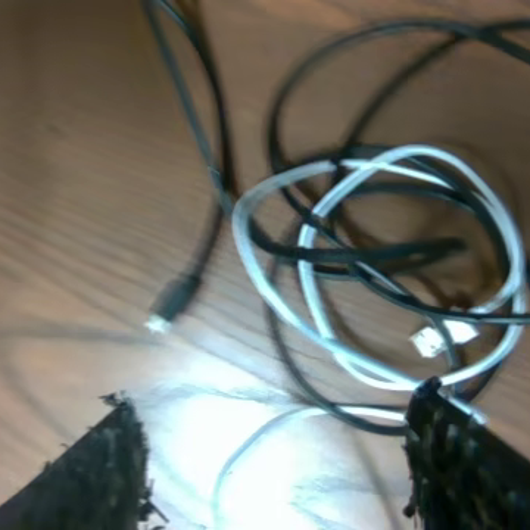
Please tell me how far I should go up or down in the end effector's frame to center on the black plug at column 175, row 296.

1.9 inches down.

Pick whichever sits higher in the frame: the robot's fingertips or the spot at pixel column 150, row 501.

The robot's fingertips.

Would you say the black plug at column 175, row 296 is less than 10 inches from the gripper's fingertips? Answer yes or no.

Yes.

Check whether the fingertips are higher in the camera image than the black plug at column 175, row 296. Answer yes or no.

No.

